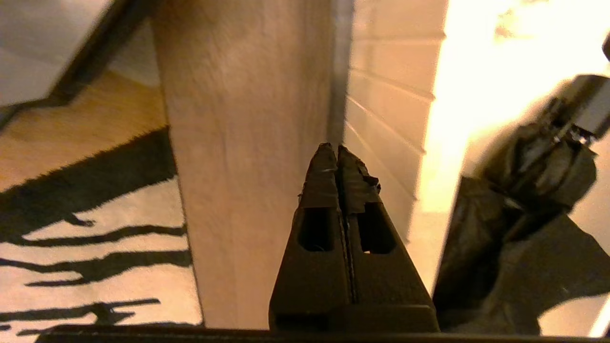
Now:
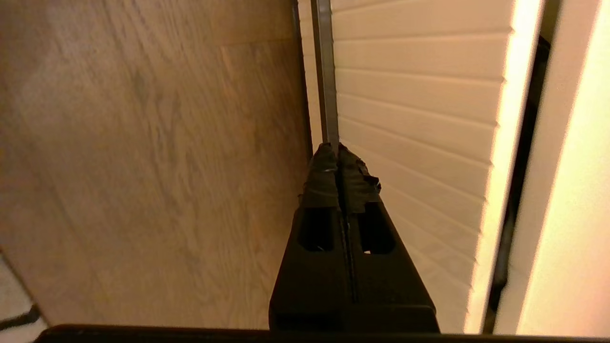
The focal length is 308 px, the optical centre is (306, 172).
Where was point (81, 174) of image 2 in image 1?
[242, 123]
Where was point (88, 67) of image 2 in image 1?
[273, 35]
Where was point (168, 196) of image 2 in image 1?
[300, 159]
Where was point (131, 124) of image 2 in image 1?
[290, 89]
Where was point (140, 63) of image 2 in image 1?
[312, 38]
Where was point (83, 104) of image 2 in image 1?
[260, 65]
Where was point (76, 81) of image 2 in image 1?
[261, 45]
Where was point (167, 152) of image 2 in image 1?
[311, 121]
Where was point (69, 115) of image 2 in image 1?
[248, 72]
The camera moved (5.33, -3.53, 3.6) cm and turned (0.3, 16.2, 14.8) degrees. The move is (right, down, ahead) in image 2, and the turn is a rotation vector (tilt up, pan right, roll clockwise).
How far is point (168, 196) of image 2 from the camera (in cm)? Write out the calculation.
Same point in image 1: (300, 159)
Lens distortion: small
Corrected for the turn = (300, 159) rotated by (-0.3, -16.2, -14.8) degrees = (208, 174)
Disparity in x = 208 - 168 = 40 px
Pixels from centre = 208 - 306 = -98 px
Depth = (focal length * move right - pixels from centre * move ahead) / disparity = (308 * 5.33 - (-98) * 3.6) / 40 = (1641.64 - (-352.8)) / 40 = 1994.44 / 40 = 49.9 cm
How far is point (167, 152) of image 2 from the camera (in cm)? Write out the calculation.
Same point in image 1: (311, 121)
Lens distortion: small
Corrected for the turn = (311, 121) rotated by (-0.3, -16.2, -14.8) degrees = (209, 133)
Disparity in x = 209 - 167 = 42 px
Pixels from centre = 209 - 306 = -97 px
Depth = (focal length * move right - pixels from centre * move ahead) / disparity = (308 * 5.33 - (-97) * 3.6) / 42 = (1641.64 - (-349.2)) / 42 = 1990.84 / 42 = 47.4 cm
